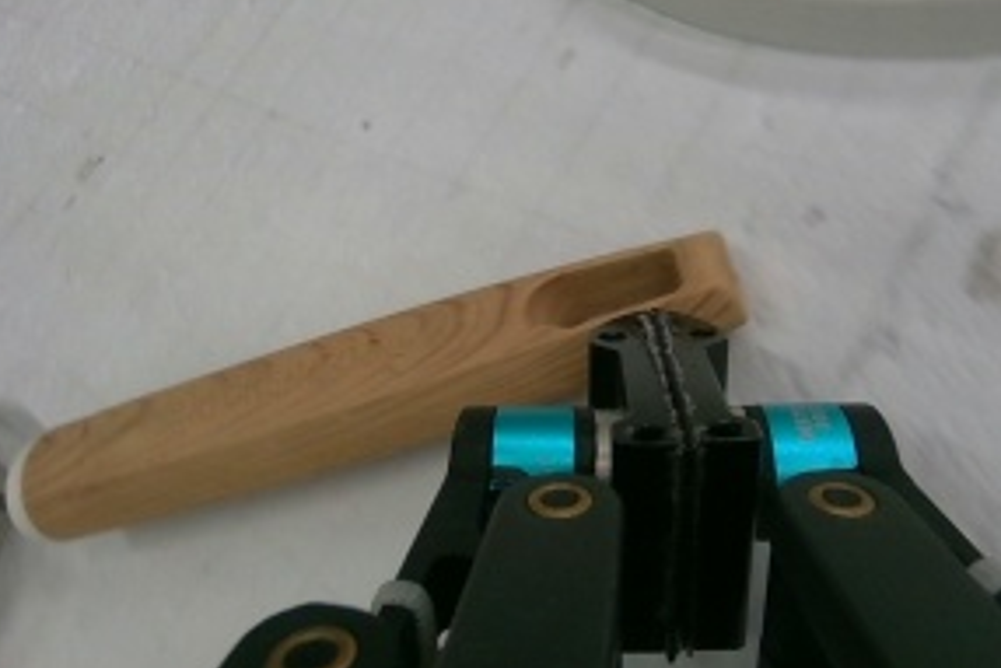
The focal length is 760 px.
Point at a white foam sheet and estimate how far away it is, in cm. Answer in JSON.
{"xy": [204, 141], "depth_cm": 17.8}
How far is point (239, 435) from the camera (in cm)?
11.9
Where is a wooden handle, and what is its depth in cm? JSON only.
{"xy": [348, 396], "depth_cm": 11.7}
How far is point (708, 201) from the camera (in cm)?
12.3
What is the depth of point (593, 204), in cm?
13.1
